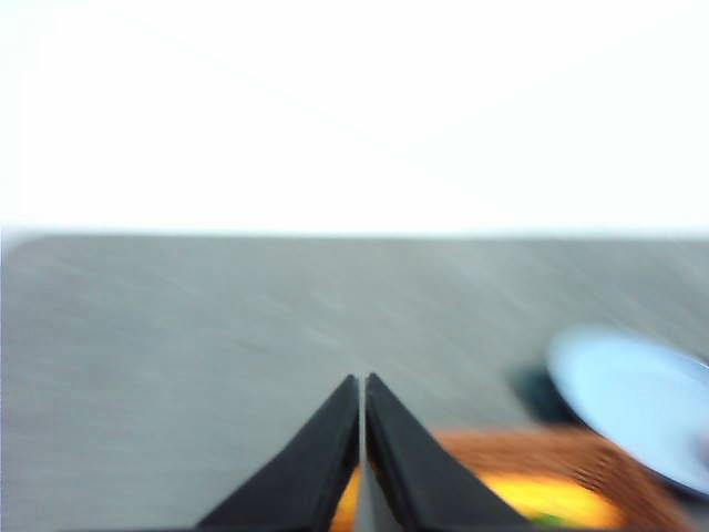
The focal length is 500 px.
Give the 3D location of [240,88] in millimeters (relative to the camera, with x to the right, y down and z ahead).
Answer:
(-174, -241, 688)

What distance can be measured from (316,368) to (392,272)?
23.7 cm

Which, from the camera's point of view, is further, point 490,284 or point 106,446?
point 490,284

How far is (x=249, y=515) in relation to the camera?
7.0 cm

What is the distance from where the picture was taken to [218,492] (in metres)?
0.399

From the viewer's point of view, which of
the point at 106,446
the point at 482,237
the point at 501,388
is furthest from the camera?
the point at 482,237

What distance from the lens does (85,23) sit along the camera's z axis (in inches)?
24.36

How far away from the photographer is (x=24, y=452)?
1.349 ft

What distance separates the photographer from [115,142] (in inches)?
27.30

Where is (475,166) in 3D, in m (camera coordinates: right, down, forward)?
(0.174, -0.160, 0.816)

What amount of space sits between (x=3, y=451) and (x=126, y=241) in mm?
381

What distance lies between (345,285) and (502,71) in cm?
39.3

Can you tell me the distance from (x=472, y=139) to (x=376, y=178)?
0.535ft

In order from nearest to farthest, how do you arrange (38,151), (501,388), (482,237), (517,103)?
1. (501,388)
2. (38,151)
3. (517,103)
4. (482,237)

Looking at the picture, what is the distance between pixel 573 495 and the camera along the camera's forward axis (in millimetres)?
364

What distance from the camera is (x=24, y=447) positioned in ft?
1.367

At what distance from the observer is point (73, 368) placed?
19.73 inches

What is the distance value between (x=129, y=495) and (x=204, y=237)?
1.451 ft

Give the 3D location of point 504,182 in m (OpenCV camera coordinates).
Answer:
(0.227, -0.139, 0.841)

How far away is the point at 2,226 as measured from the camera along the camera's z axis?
2.370ft

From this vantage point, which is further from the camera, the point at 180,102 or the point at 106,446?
the point at 180,102

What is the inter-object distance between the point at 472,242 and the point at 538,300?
182 millimetres
